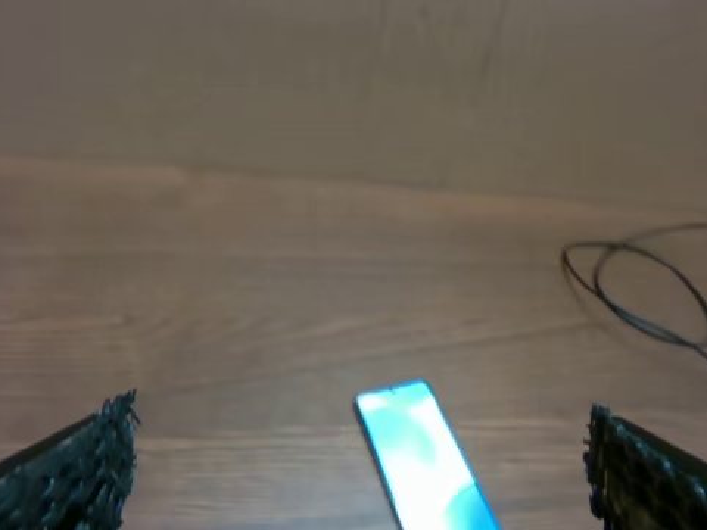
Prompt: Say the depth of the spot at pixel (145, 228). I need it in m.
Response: Approx. 0.544 m.

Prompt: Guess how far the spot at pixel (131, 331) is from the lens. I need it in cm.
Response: Approx. 44.7 cm.

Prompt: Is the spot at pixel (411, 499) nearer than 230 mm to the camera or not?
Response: No.

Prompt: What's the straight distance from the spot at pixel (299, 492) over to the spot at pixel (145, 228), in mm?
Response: Approx. 337 mm.

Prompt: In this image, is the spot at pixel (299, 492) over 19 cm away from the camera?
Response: Yes.

